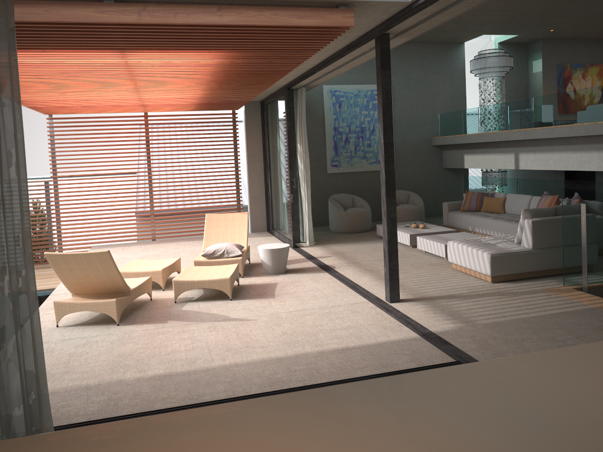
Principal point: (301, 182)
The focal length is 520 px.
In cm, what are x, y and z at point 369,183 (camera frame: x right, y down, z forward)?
(163, 2, 1249)

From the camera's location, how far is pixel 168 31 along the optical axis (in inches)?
173

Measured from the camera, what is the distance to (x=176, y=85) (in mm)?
7357

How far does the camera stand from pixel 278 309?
579 centimetres

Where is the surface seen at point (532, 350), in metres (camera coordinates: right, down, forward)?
(1.88, 1.37, 4.24)

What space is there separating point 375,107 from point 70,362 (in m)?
9.39

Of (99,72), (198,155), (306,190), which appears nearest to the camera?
(99,72)

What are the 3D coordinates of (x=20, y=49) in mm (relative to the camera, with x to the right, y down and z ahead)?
(-2547, -1204, 4724)

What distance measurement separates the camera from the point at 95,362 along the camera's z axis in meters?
4.49

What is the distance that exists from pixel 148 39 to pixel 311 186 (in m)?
7.85

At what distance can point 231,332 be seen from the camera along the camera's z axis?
5101 millimetres

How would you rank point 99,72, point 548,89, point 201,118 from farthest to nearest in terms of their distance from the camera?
1. point 548,89
2. point 201,118
3. point 99,72

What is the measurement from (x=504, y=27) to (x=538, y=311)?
823 centimetres

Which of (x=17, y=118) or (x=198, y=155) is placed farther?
(x=198, y=155)

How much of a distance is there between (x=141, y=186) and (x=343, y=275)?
9.70 meters

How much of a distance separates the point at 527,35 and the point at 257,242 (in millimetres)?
8186

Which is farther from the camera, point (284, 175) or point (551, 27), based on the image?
point (551, 27)

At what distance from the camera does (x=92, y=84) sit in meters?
6.95

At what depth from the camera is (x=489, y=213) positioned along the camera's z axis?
992 cm

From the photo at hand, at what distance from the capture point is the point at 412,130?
12.7 meters

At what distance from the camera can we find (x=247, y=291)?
6626 mm

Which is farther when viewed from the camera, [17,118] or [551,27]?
[551,27]

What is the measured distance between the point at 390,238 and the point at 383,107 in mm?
1435
